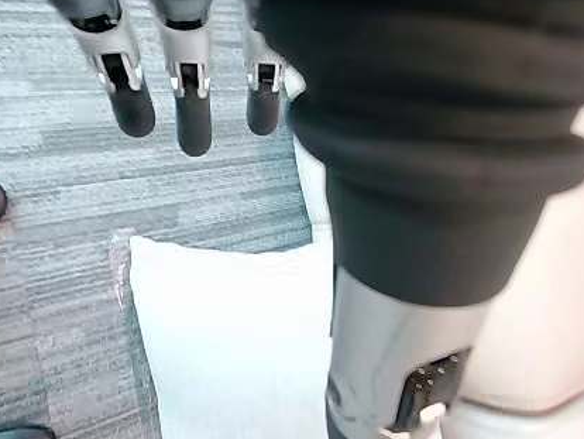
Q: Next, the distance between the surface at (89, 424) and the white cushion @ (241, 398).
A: roughly 249 mm
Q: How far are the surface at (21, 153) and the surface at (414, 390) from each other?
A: roughly 602 mm
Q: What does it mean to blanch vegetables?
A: Boil them briefly, then cool them quickly in ice water.
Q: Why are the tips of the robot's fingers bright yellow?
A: They aren't yellow; the fingertips are dark grey or black.
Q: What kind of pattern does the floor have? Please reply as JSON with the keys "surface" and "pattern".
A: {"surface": "floor", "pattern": "streaky stripes"}
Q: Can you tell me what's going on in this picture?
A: A robot hand with dark-tipped fingers hovers over a white cushion, with a streaky carpet below and pale furniture to the side.
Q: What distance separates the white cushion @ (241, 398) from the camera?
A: roughly 455 mm
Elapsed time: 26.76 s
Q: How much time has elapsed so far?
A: 26.76 s
